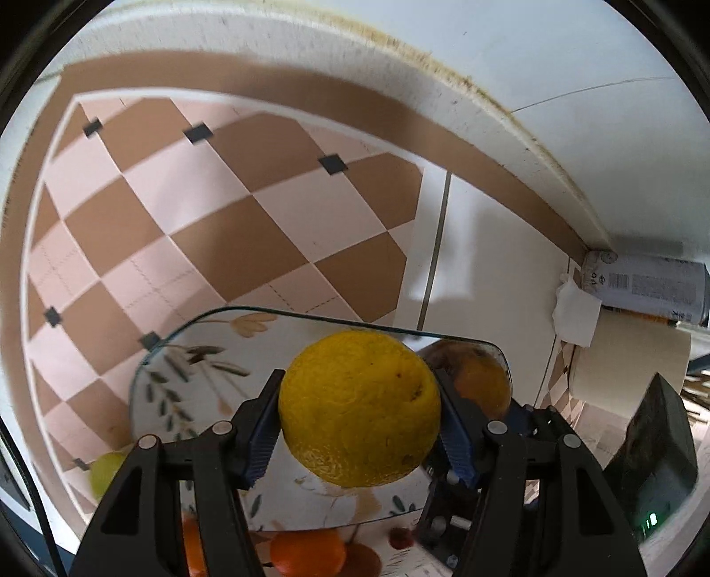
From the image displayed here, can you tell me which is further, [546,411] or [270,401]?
[546,411]

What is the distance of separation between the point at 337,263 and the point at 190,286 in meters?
0.08

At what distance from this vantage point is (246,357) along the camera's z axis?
13.2cm

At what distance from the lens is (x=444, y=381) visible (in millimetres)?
100

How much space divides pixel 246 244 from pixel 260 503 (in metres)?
0.17

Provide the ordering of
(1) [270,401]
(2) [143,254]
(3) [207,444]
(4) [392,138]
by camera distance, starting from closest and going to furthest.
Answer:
(3) [207,444] < (1) [270,401] < (2) [143,254] < (4) [392,138]

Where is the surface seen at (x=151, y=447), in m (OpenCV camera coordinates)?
(-0.062, 0.044, 0.056)

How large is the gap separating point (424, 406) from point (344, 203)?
0.12m

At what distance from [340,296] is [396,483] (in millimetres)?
164

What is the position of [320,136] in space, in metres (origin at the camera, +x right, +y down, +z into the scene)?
(-0.022, -0.097, 0.138)

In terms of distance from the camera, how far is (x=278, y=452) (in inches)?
5.87

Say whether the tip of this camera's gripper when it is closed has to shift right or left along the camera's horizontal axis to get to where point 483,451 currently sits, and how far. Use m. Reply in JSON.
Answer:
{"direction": "right", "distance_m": 0.037}

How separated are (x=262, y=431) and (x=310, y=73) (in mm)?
192

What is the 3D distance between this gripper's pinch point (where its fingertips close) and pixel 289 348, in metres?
0.04

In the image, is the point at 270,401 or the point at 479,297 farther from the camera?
the point at 479,297

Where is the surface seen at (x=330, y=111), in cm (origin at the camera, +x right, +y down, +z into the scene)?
(-1.7, -11.7, 13.7)

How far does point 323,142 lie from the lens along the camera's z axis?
0.458ft

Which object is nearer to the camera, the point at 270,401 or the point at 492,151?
the point at 270,401

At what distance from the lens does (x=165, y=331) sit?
121 mm

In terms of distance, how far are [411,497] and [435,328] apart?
0.15 m

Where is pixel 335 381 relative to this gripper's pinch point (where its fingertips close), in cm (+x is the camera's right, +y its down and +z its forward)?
(-0.7, -0.9, -4.7)

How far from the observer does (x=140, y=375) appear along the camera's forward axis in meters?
0.10

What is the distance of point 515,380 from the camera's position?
248mm

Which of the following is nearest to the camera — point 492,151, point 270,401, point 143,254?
point 270,401

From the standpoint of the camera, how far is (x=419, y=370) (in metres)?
0.09

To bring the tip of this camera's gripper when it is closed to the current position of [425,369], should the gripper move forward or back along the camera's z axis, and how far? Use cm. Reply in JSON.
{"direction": "back", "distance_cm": 3.6}

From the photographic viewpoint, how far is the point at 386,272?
0.17 metres
